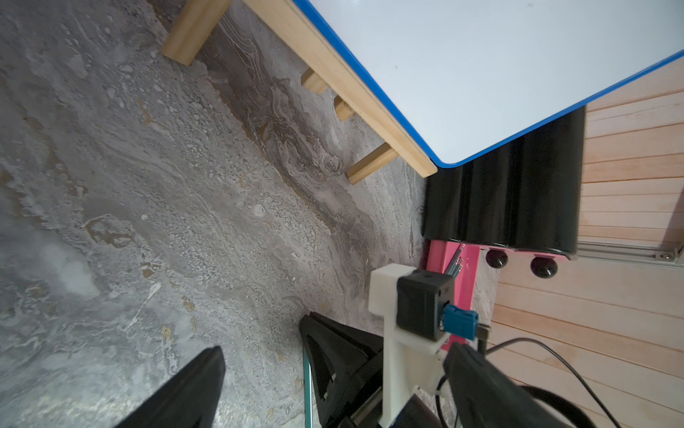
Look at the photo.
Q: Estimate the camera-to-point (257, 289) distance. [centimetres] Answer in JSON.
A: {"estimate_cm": 20.4}
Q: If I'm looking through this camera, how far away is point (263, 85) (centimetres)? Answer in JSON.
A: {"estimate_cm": 20.0}
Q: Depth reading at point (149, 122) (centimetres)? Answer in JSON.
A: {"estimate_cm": 15.0}
